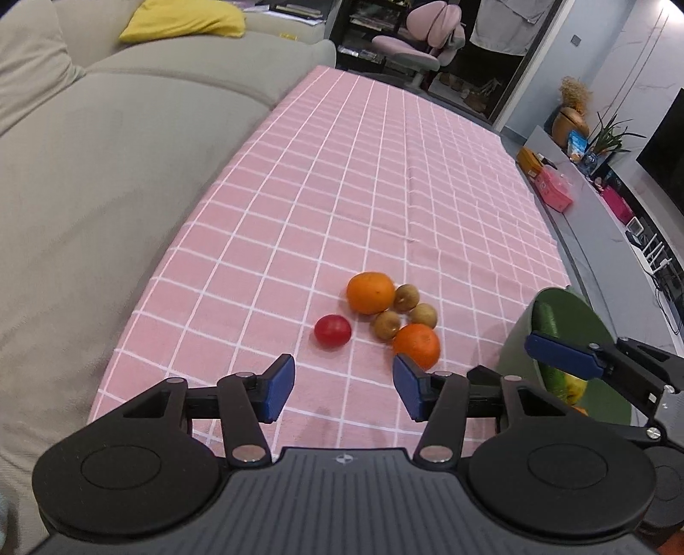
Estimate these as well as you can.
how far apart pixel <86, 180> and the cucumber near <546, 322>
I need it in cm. Around 53.0 cm.
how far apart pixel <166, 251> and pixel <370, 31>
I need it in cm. Around 250.6 cm.
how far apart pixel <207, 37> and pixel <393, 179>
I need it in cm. Around 81.7 cm.
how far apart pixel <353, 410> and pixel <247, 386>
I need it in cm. Around 15.7 cm.
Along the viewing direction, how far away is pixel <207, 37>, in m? Pixel <207, 37> sits about 0.696 m away.
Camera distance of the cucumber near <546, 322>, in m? The camera is 0.253 m from the cucumber near <546, 322>.
